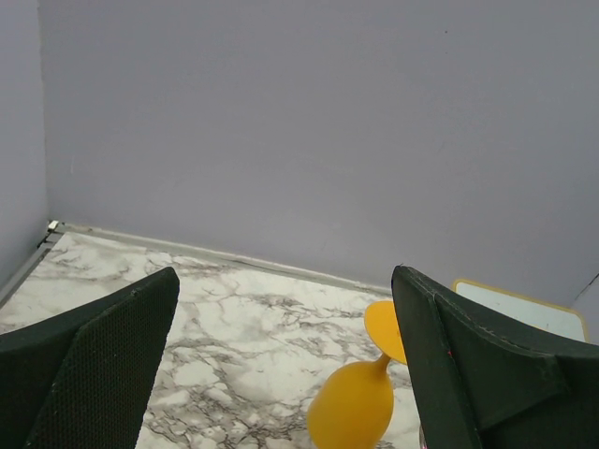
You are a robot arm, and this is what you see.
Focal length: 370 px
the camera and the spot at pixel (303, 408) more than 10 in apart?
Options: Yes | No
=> Yes
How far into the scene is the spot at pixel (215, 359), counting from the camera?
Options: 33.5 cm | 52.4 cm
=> 52.4 cm
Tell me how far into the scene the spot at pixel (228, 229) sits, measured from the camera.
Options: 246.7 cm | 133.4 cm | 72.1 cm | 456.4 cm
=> 72.1 cm
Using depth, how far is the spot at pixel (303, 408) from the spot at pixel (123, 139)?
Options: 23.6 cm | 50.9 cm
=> 50.9 cm
